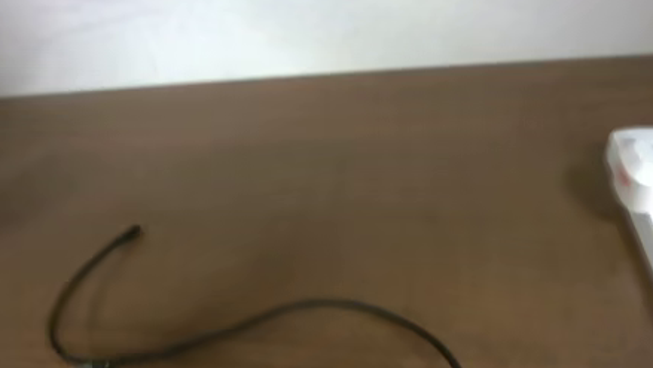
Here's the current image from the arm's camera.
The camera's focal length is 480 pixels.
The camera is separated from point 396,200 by 39 cm.
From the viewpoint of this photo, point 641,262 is 30 cm away.
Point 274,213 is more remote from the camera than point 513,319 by 12 cm.
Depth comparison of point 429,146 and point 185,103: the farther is point 185,103.
